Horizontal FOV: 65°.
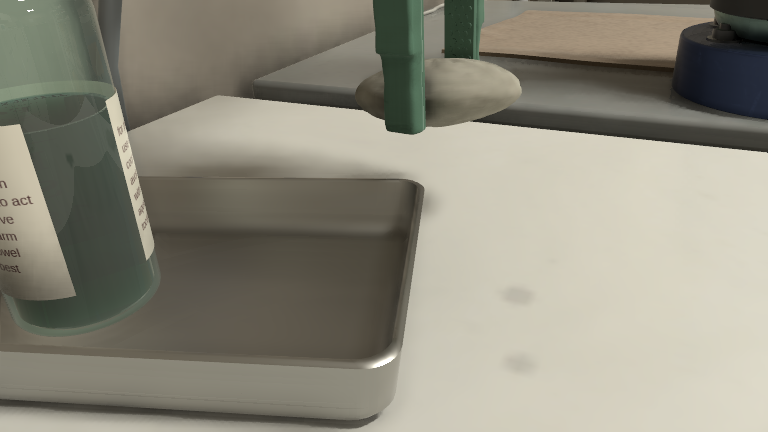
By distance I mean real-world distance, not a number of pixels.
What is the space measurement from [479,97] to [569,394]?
0.450ft

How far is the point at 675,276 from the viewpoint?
266 millimetres

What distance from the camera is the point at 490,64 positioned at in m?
0.289

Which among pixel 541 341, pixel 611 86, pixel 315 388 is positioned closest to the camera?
pixel 315 388

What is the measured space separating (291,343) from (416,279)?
69 mm

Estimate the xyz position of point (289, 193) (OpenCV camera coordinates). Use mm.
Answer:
(-48, -12, 308)

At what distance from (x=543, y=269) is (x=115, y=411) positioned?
0.185 meters

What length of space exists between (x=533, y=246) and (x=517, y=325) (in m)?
0.065

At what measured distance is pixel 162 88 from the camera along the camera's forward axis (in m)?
0.541

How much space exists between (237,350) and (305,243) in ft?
0.270

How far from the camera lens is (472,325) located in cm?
24.1

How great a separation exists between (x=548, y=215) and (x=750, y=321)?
0.365ft

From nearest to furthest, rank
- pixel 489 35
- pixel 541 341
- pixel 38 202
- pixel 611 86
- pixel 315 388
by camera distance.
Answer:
pixel 315 388
pixel 38 202
pixel 541 341
pixel 611 86
pixel 489 35

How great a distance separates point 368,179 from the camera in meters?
0.301

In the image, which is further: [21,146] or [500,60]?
[500,60]

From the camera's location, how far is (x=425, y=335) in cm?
23.7

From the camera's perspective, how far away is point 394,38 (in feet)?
0.847

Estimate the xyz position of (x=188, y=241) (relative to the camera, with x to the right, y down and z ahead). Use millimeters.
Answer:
(-100, 13, 306)

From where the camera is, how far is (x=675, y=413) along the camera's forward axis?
196 mm

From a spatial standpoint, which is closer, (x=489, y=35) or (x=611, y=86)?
(x=611, y=86)

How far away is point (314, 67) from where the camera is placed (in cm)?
65.6

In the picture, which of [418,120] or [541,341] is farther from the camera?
[418,120]

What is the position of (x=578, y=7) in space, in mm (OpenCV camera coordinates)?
(307, -329, 948)
